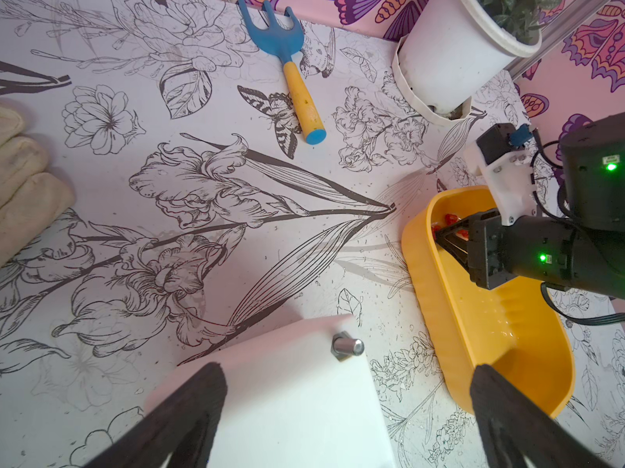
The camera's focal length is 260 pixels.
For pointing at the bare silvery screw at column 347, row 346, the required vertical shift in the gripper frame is down.
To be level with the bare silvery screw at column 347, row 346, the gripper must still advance 42 mm.
